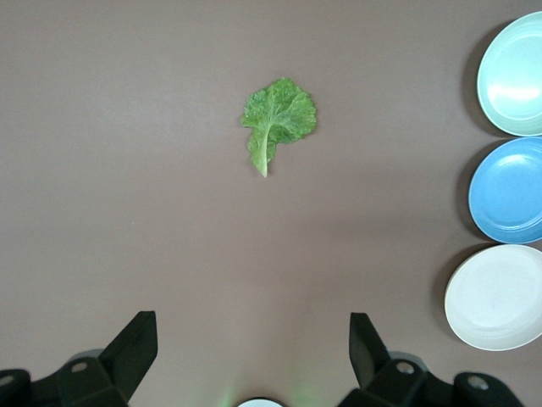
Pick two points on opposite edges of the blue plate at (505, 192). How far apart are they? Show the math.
Actual size ~ 18.6 cm
Edge pixels: (505, 143), (505, 242)
Size in the image = 242 - 143 = 99 px
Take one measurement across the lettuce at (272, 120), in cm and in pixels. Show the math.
Actual size ~ 13.9 cm
Edge pixels: (247, 146), (303, 90)
Size in the image = sqrt((303 - 247)**2 + (146 - 90)**2) = 79 px
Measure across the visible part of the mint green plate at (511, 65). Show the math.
Actual size ~ 17.6 cm
Edge pixels: (509, 25), (509, 133)
Size in the image = 133 - 25 = 108 px
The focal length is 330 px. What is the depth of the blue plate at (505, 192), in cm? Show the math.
Distance from the camera = focal length * actual size / size in the image = 330 * 18.6 / 99 = 62.0 cm
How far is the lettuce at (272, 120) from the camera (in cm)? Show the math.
Distance from the camera = focal length * actual size / size in the image = 330 * 13.9 / 79 = 58.1 cm
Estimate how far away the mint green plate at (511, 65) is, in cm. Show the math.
Distance from the camera = focal length * actual size / size in the image = 330 * 17.6 / 108 = 53.8 cm
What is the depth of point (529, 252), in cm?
62.0
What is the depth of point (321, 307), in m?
0.674
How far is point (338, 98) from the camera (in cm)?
58.8
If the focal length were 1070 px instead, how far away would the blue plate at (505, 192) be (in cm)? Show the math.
Distance from the camera = focal length * actual size / size in the image = 1070 * 18.6 / 99 = 201.0 cm
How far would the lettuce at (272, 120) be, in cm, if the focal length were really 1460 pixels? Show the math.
Distance from the camera = focal length * actual size / size in the image = 1460 * 13.9 / 79 = 256.9 cm
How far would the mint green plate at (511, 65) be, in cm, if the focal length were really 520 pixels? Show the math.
Distance from the camera = focal length * actual size / size in the image = 520 * 17.6 / 108 = 84.7 cm
